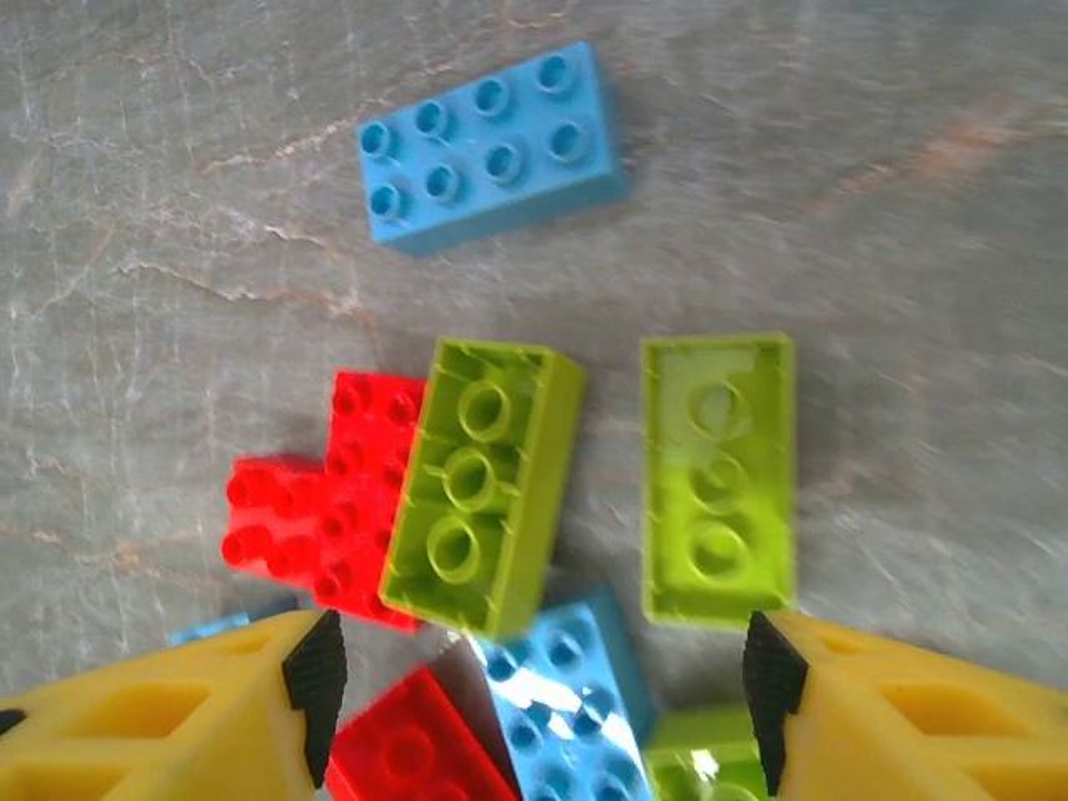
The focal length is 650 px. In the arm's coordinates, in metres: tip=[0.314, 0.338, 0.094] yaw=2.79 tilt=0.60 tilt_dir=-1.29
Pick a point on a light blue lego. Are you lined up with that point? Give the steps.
Light blue lego: pixel (498, 154)
Where the gripper would land if it went straight down: (641, 554)
Offset right in the picture ≈ -0.031 m
Offset up in the picture ≈ 0.093 m
Picture right, in the arm's axes = (cos(yaw), sin(yaw)) = (cos(2.79), sin(2.79)) = (-0.939, 0.344)
Picture up, in the arm's axes = (-sin(yaw), cos(yaw)) = (-0.344, -0.939)
Move = offset right * picture right + offset up * picture up = -0.031 * (-0.939, 0.344) + 0.093 * (-0.344, -0.939) = (-0.003, -0.098) m
New position = tip + move = (0.314, 0.338) + (-0.003, -0.098) = (0.311, 0.240) m
Distance to move = sqrt((-0.003)^2 + (-0.098)^2) = 0.098 m
Lined up (within 0.02 m)? 0.098 >= 0.02, so no
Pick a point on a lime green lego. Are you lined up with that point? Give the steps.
Lime green lego: pixel (498, 421)
Where the gripper would land if it went straight down: (641, 554)
Offset right in the picture ≈ -0.033 m
Offset up in the picture ≈ 0.030 m
Picture right, in the arm's axes = (cos(yaw), sin(yaw)) = (cos(2.79), sin(2.79)) = (-0.939, 0.344)
Picture up, in the arm's axes = (-sin(yaw), cos(yaw)) = (-0.344, -0.939)
Move = offset right * picture right + offset up * picture up = -0.033 * (-0.939, 0.344) + 0.030 * (-0.344, -0.939) = (0.021, -0.040) m
New position = tip + move = (0.314, 0.338) + (0.021, -0.040) = (0.335, 0.298) m
Distance to move = sqrt(0.021^2 + (-0.040)^2) = 0.045 m
Lined up (within 0.02 m)? 0.045 >= 0.02, so no
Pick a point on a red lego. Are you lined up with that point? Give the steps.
Red lego: pixel (409, 750)
Where the gripper would land if it went straight down: (641, 554)
Offset right in the picture ≈ -0.057 m
Offset up in the picture ≈ -0.052 m
Picture right, in the arm's axes = (cos(yaw), sin(yaw)) = (cos(2.79), sin(2.79)) = (-0.939, 0.344)
Picture up, in the arm's axes = (-sin(yaw), cos(yaw)) = (-0.344, -0.939)
Move = offset right * picture right + offset up * picture up = -0.057 * (-0.939, 0.344) + (-0.052) * (-0.344, -0.939) = (0.071, 0.029) m
New position = tip + move = (0.314, 0.338) + (0.071, 0.029) = (0.385, 0.367) m
Distance to move = sqrt(0.071^2 + 0.029^2) = 0.077 m
Lined up (within 0.02 m)? 0.077 >= 0.02, so no
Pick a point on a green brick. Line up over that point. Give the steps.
Green brick: pixel (703, 758)
Where the gripper would land if it went straight down: (641, 554)
Offset right in the picture ≈ 0.014 m
Offset up in the picture ≈ -0.041 m
Picture right, in the arm's axes = (cos(yaw), sin(yaw)) = (cos(2.79), sin(2.79)) = (-0.939, 0.344)
Picture up, in the arm's axes = (-sin(yaw), cos(yaw)) = (-0.344, -0.939)
Move = offset right * picture right + offset up * picture up = 0.014 * (-0.939, 0.344) + (-0.041) * (-0.344, -0.939) = (0.001, 0.043) m
New position = tip + move = (0.314, 0.338) + (0.001, 0.043) = (0.315, 0.381) m
Distance to move = sqrt(0.001^2 + 0.043^2) = 0.043 m
Already lined up (within 0.02 m)? 0.043 >= 0.02, so no
